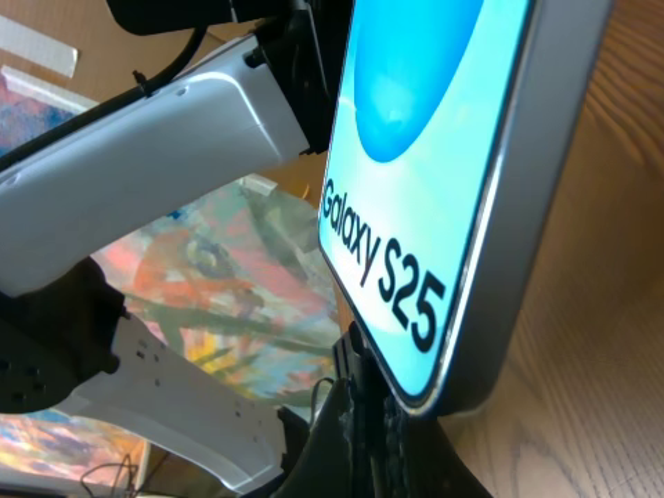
Input: How far off is pixel x=105, y=367 from whoever took this picture? Use cm. Digits only.
Output: 31.0
Input: At what distance from the camera does pixel x=293, y=328 appear? Use cm. Digits only.
Output: 125.2
Input: Could you estimate how far pixel x=80, y=423 is from the camera? Use cm. Digits only.
Output: 150.0
Input: How far is pixel x=80, y=423 to pixel x=154, y=273? Use cm. Digits only.
Output: 79.9
Input: When you look at this picture and think about how far things are from the camera, which would you say is nearer, pixel x=33, y=190 or pixel x=154, y=273?
Output: pixel x=33, y=190
